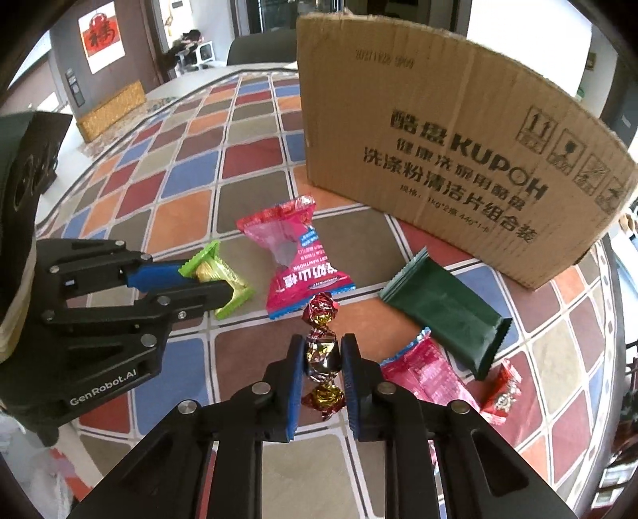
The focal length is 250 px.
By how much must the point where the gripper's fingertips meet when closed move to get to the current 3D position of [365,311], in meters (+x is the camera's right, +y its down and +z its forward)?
(0.027, -0.013, 0.026)

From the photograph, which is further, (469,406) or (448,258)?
(448,258)

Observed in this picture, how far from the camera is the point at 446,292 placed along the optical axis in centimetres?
14.8

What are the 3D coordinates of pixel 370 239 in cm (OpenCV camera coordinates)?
(3.7, -2.7, 18.3)

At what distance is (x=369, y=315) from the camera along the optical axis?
0.154 m

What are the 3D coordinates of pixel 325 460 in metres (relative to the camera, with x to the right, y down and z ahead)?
(0.002, 0.105, 0.111)

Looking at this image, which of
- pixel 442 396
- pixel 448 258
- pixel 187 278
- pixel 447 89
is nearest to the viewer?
pixel 447 89

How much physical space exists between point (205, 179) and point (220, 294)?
0.165 m

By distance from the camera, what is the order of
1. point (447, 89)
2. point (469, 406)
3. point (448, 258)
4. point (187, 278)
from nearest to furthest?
point (469, 406) < point (447, 89) < point (187, 278) < point (448, 258)

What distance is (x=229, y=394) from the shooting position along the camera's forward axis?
130 mm

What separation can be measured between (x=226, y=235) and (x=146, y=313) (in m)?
0.114

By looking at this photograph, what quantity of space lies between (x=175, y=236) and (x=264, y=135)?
172mm

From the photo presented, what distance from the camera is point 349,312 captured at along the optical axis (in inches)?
6.13

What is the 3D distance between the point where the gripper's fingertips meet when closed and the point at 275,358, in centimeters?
3.5

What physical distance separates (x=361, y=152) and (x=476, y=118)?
8.3 centimetres

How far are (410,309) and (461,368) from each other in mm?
54

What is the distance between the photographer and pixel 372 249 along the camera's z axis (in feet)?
0.586

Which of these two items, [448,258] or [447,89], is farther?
[448,258]

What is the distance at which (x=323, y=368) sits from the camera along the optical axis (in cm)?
10.2

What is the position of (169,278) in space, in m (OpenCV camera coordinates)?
(-0.092, 0.002, 0.128)

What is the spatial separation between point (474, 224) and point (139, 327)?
20.4 centimetres

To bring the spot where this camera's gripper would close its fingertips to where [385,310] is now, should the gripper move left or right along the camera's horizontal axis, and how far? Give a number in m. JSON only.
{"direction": "right", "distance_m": 0.040}

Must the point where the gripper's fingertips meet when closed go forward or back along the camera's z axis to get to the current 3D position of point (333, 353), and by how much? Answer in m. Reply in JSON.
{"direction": "back", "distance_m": 0.024}

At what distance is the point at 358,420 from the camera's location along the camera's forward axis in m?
0.064

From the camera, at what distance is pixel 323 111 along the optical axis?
5.41 inches

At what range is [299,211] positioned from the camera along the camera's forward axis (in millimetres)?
154

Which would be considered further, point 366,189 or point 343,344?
point 366,189
